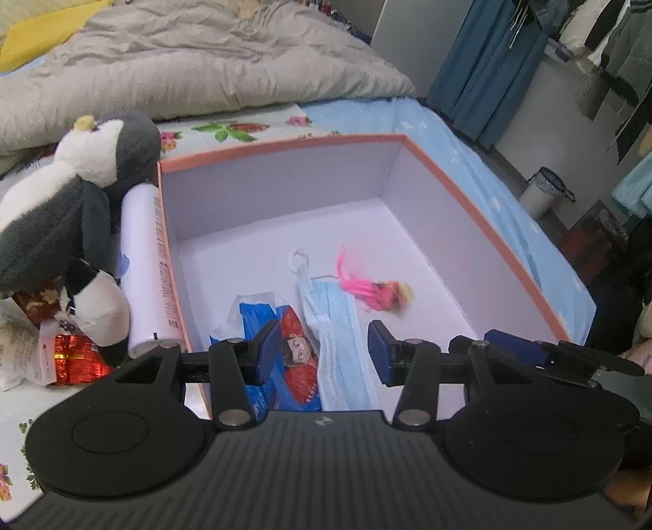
i need the depth for the spot at pixel <411, 242>
about 41.5 cm
Compute the depth of the spot at pixel <65, 239> in camera coordinates.
about 22.1 cm
Report the depth value at the spot at pixel <199, 98>.
about 45.1 cm
What is the Euclidean distance between the spot at pixel <411, 242> and the spot at pixel <387, 341>?
about 31.9 cm
